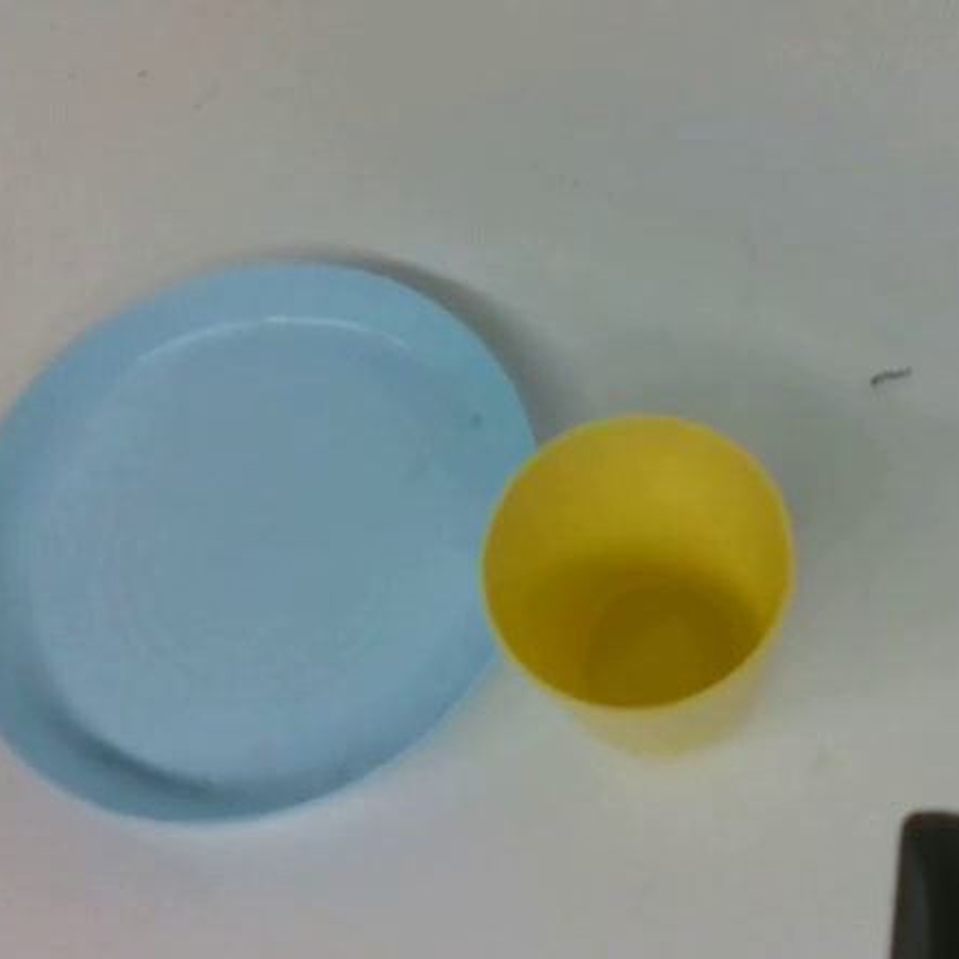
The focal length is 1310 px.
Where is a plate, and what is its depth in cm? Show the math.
Location: (219, 604)
Endpoints: (179, 819), (287, 265)
Size in pixels = √((287 - 179)² + (819 - 265)²) = 564 px
Real size ≈ 20.1 cm
Distance = focal length × real size / size in pixels = 1310 × 20.1 / 564 = 46.7 cm
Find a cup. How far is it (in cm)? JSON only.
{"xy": [639, 554], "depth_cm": 38.2}
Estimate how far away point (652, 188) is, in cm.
49.6
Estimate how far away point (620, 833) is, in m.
0.397
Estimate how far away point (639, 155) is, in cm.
50.3
